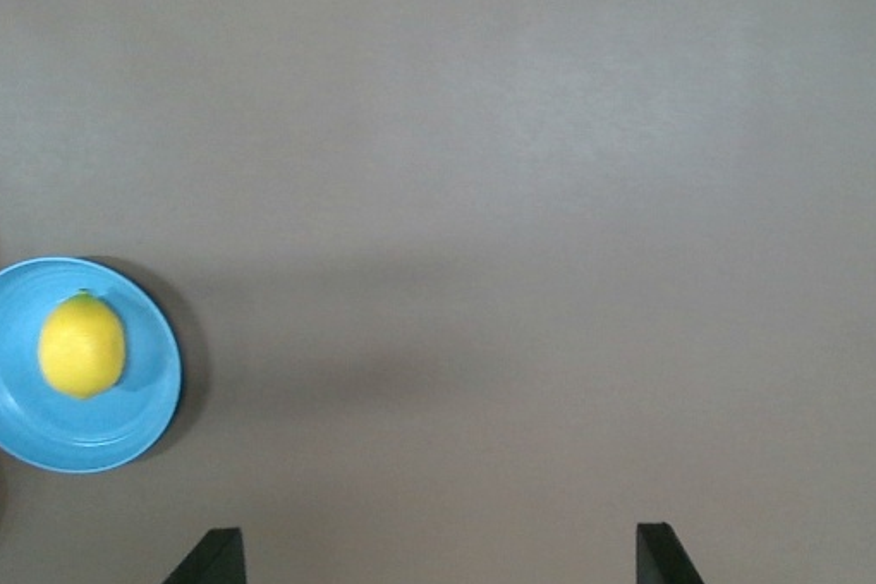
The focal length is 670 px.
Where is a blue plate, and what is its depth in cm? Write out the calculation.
Pixel: (60, 433)
Endpoints: (67, 258), (67, 471)
Apparent span = 471 - 258 = 213 px
True span ≈ 19.6 cm
Distance from the camera = focal length · true span / apparent span = 670 · 19.6 / 213 = 61.7 cm
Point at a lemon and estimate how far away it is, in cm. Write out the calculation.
Pixel: (79, 352)
Endpoints: (60, 304), (103, 390)
Apparent span = √((103 - 60)² + (390 - 304)²) = 96 px
True span ≈ 8.0 cm
Distance from the camera = focal length · true span / apparent span = 670 · 8.0 / 96 = 55.8 cm
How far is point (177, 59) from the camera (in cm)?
56.0
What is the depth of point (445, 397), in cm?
61.3
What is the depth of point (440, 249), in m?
0.590
